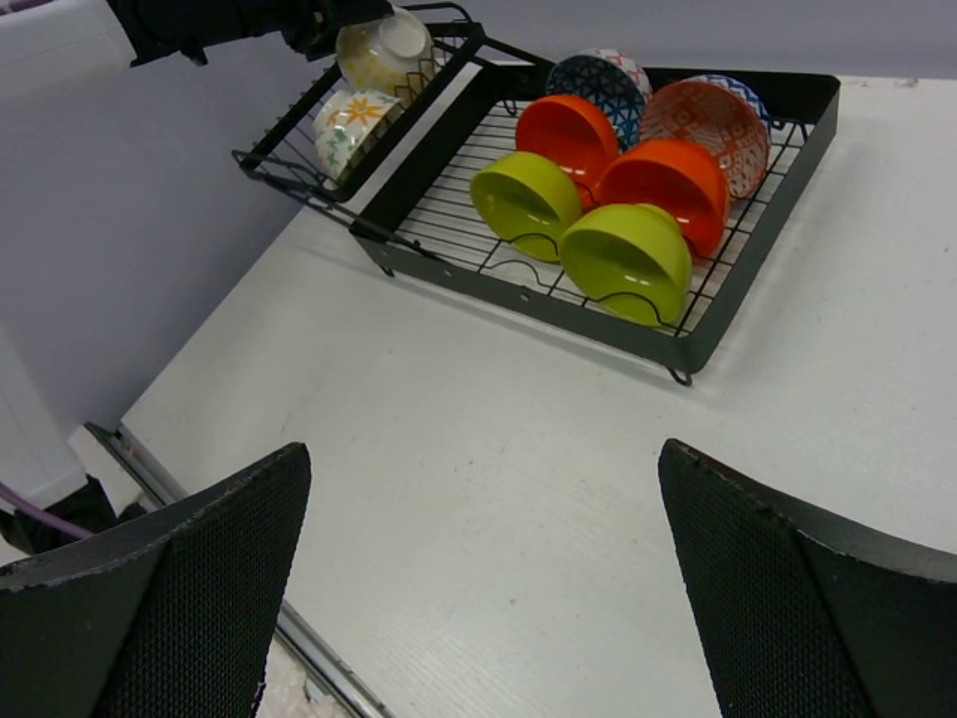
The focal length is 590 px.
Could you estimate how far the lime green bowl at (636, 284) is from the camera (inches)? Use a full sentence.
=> The camera sees the lime green bowl at (636, 284) at a depth of 19.3 in.
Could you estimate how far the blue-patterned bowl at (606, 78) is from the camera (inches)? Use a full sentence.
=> The z-distance from the camera to the blue-patterned bowl at (606, 78) is 21.4 in.
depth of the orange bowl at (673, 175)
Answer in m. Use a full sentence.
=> The camera sees the orange bowl at (673, 175) at a depth of 0.446 m.
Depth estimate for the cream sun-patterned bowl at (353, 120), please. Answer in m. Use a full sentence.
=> The depth of the cream sun-patterned bowl at (353, 120) is 0.564 m.
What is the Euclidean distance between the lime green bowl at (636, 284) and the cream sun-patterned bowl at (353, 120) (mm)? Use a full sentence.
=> From the lime green bowl at (636, 284) to the cream sun-patterned bowl at (353, 120) it is 313 mm.
